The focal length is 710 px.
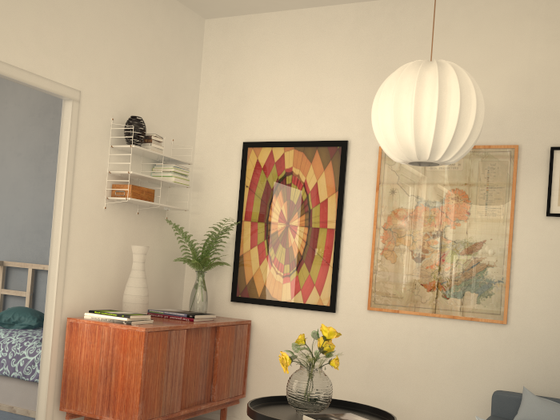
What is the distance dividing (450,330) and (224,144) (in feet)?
6.67

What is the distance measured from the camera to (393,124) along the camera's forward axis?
11.2 feet

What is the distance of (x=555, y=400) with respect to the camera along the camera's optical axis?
384cm

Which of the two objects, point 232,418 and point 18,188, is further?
point 18,188

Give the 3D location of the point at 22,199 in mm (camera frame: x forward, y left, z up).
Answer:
(5911, 2193, 90)

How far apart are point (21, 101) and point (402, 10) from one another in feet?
10.9

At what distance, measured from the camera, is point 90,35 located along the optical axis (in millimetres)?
4139

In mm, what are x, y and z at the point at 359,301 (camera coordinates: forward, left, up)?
(4598, -511, -589)

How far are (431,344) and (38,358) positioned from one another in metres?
2.51

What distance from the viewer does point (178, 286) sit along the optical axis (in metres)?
5.08

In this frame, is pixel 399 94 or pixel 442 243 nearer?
pixel 399 94

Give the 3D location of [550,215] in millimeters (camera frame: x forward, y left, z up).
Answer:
(4170, -1538, -35)

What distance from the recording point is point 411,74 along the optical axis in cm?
346

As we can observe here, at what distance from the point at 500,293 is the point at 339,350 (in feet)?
3.50

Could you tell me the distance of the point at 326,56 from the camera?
4874 millimetres

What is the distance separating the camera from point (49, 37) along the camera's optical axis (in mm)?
3836

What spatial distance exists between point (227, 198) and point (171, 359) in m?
1.47

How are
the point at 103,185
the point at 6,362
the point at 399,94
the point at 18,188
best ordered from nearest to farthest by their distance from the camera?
the point at 399,94, the point at 103,185, the point at 6,362, the point at 18,188

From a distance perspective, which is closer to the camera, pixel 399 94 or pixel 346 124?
pixel 399 94

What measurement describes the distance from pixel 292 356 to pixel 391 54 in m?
2.11

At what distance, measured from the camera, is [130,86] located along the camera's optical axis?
451cm

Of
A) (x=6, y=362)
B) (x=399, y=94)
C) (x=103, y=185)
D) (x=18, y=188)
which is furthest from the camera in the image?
(x=18, y=188)

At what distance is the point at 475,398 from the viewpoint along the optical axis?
424 cm
